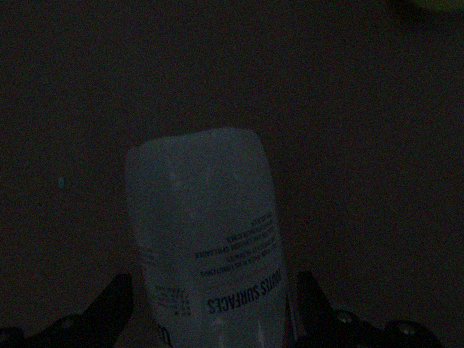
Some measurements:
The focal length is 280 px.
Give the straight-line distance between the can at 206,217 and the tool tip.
That's about 6.4 cm.

